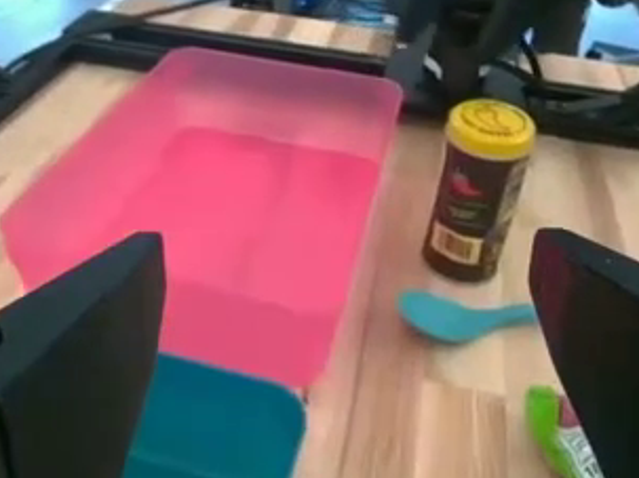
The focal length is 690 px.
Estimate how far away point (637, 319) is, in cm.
8.0
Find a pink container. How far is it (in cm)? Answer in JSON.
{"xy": [230, 161], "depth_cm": 53.6}
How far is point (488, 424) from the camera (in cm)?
34.6
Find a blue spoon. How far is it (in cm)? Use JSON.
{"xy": [450, 323], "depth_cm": 39.6}
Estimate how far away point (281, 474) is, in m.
0.288
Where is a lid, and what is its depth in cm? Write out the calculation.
Position in the image: (492, 129)
Opposite edges: (446, 129), (534, 129)
Size in pixels = 534 - 446 = 88 px
Real size ≈ 5.0 cm
Depth = focal length × real size / size in pixels = 690 × 5.0 / 88 = 39.2 cm
